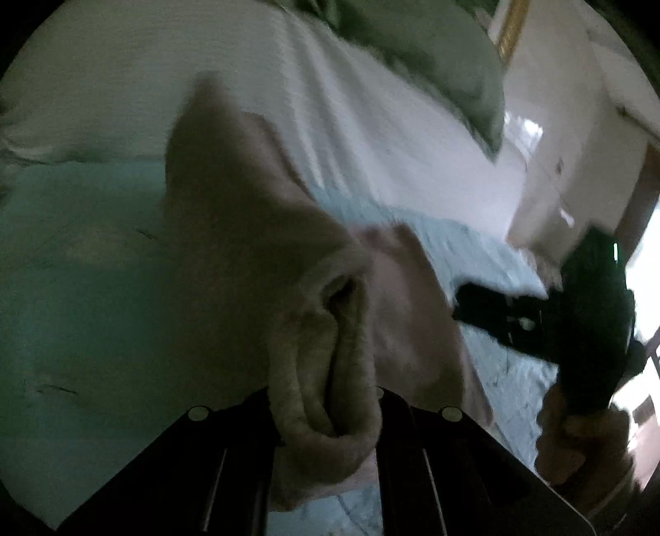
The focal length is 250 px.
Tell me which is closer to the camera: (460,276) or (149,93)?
(149,93)

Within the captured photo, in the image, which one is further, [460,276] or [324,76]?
[460,276]

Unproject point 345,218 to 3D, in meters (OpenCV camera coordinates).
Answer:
(0.030, -0.088, 0.382)

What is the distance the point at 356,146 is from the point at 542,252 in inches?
61.38

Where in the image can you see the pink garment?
(256, 231)

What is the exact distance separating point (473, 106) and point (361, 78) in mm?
284

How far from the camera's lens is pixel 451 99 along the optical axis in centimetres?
38.8

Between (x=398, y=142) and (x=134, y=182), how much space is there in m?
0.432

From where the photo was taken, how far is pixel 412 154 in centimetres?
42.5

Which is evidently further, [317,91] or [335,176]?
[335,176]

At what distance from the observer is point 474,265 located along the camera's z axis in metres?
0.441

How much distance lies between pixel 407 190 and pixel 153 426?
0.520 metres

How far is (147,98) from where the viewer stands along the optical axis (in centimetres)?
21.0

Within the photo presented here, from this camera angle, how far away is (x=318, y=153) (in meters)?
0.366

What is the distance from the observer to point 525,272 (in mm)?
566

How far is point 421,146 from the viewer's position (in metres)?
0.422

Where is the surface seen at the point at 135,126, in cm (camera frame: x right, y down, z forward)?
(-26.0, -20.5, 22.9)

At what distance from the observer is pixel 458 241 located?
0.490 m
